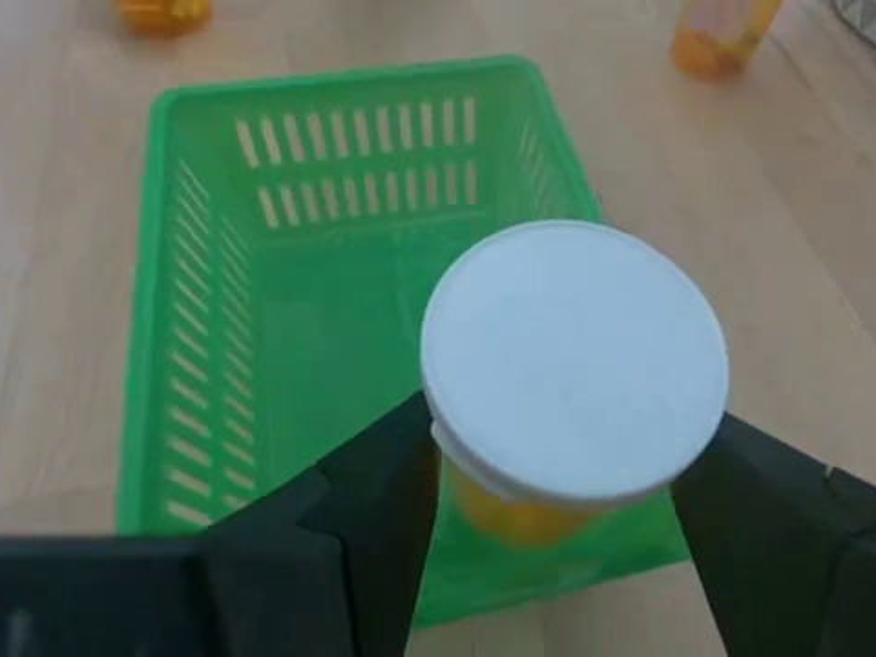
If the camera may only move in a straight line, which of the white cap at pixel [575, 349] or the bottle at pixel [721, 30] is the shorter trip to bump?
The white cap.

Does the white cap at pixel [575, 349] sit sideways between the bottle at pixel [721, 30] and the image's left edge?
Yes.

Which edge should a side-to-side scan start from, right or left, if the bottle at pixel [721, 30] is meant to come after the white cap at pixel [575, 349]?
Left.

